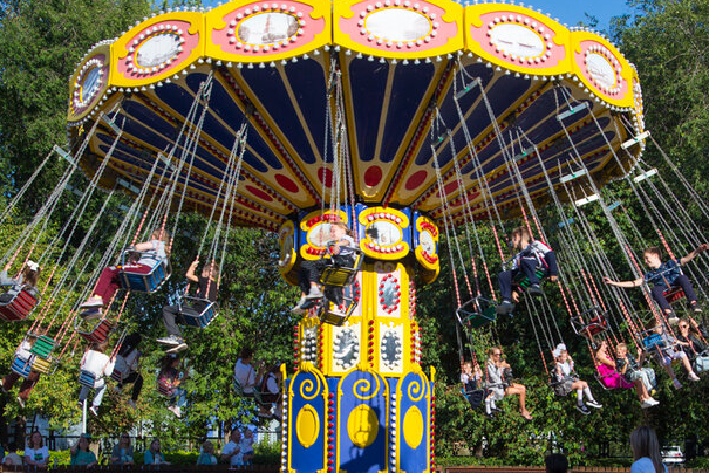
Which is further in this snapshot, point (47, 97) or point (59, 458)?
point (47, 97)

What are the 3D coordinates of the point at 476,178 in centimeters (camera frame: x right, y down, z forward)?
(159, -75, 1442)

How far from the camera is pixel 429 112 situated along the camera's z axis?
1241 cm

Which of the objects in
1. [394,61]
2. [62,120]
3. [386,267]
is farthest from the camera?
[62,120]

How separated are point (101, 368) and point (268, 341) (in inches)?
686

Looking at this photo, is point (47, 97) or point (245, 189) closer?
point (245, 189)

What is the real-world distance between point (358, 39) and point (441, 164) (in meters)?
3.24

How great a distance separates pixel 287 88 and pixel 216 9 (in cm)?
112

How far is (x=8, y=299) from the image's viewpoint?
11.4 metres

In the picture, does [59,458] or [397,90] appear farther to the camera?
[59,458]

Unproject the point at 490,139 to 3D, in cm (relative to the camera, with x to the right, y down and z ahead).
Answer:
(165, -116, 1339)

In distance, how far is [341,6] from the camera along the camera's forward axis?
1105 centimetres

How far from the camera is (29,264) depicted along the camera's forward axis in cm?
1161

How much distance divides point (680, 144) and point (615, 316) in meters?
4.07

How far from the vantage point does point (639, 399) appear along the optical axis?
12288 millimetres

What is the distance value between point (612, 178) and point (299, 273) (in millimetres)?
5570

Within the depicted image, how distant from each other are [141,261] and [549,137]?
5.45 m

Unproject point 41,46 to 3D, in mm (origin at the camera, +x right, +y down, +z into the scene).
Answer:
(-9218, -5590, 33692)

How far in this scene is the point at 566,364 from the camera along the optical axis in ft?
42.8

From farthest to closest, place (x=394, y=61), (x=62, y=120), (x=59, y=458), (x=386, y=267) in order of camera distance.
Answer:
(x=62, y=120) > (x=59, y=458) > (x=386, y=267) > (x=394, y=61)

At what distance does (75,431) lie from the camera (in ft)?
137

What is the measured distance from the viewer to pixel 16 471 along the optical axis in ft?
58.7

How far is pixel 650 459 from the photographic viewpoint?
26.8 feet
